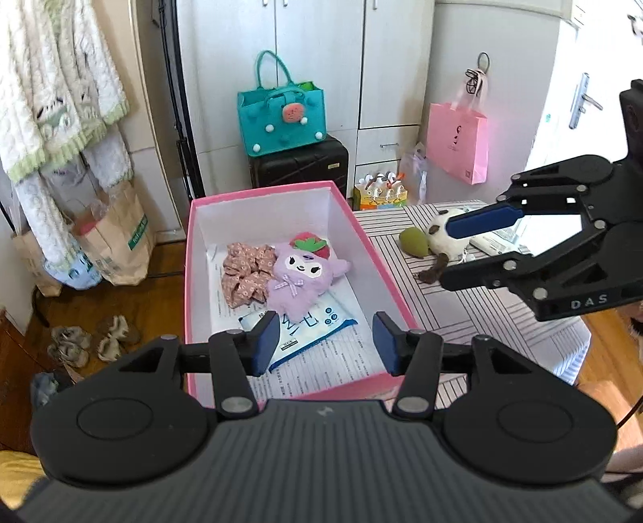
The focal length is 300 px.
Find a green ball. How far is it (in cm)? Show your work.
Location: (414, 242)
Edge pixels: (410, 227), (417, 257)
Apparent size = √((417 - 410)² + (257 - 227)²) = 31 px
Actual size ≈ 4.9 cm
Depth = focal length × actual size / apparent size = 300 × 4.9 / 31 = 47.4 cm
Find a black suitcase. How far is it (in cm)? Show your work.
Location: (324, 160)
Edge pixels: (248, 158), (348, 165)
Apparent size = √((348 - 248)² + (165 - 158)²) = 100 px
Actual size ≈ 36.9 cm
Depth = focal length × actual size / apparent size = 300 × 36.9 / 100 = 110.7 cm
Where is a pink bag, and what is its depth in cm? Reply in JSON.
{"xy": [458, 133], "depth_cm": 101.6}
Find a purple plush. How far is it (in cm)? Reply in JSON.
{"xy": [302, 274], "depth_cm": 37.0}
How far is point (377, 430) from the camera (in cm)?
5.1
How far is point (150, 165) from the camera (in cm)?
111.7
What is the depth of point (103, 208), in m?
0.911
